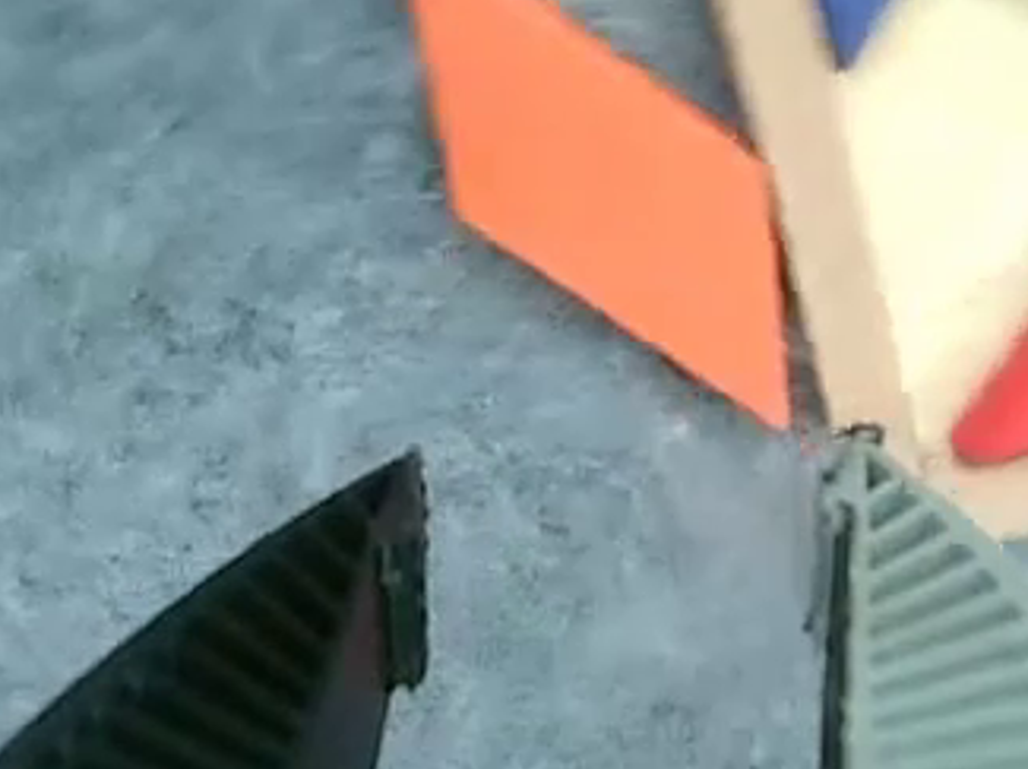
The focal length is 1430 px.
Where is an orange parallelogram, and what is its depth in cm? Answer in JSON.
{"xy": [602, 169], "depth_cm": 16.1}
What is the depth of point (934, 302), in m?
0.172
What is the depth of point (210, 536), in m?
0.191
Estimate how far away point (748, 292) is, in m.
0.167
